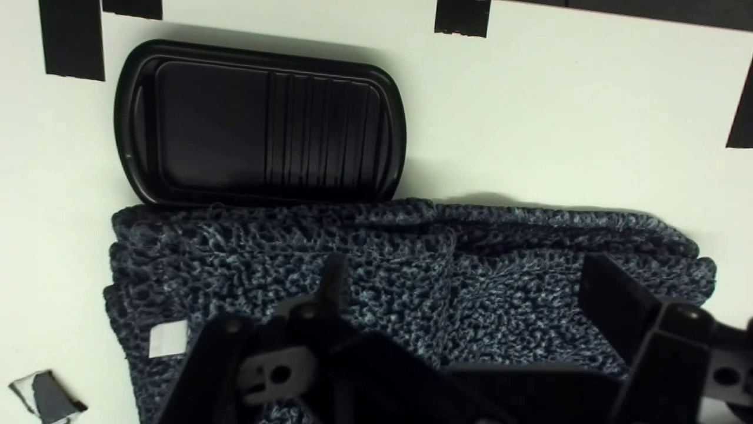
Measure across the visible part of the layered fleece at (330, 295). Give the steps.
Actual size ≈ 60.2 cm
Edge pixels: (109, 317), (708, 258)
Apparent size = √((708 - 109)² + (317 - 258)²) = 602 px
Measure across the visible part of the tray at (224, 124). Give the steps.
Actual size ≈ 26.4 cm
Edge pixels: (113, 122), (405, 122)
Apparent size = 405 - 113 = 292 px
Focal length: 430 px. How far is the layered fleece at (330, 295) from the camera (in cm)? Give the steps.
Distance from the camera = focal length × actual size / apparent size = 430 × 60.2 / 602 = 43.0 cm
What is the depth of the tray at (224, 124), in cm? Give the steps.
Distance from the camera = focal length × actual size / apparent size = 430 × 26.4 / 292 = 38.9 cm
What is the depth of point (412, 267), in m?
0.390
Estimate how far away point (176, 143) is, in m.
0.423
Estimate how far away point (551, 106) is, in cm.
44.3
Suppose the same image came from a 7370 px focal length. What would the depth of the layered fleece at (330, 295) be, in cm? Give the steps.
Distance from the camera = focal length × actual size / apparent size = 7370 × 60.2 / 602 = 737.0 cm
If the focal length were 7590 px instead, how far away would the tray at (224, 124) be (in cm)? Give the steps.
Distance from the camera = focal length × actual size / apparent size = 7590 × 26.4 / 292 = 686.2 cm
